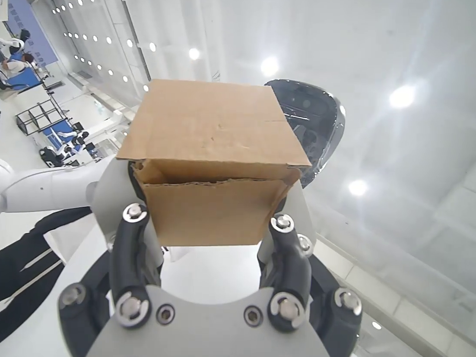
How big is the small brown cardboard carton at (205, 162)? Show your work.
Real size ≈ 7.7 cm
Edges: (134, 162), (309, 162)
Apparent size = 309 - 134 = 175 px
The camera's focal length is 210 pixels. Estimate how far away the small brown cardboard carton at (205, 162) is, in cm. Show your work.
Depth = focal length * real size / apparent size = 210 * 7.7 / 175 = 9.2 cm
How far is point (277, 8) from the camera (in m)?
5.443
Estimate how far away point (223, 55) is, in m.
7.151
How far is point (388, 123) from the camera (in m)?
5.281
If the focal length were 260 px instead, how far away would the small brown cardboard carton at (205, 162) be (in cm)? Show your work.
Depth = focal length * real size / apparent size = 260 * 7.7 / 175 = 11.4 cm
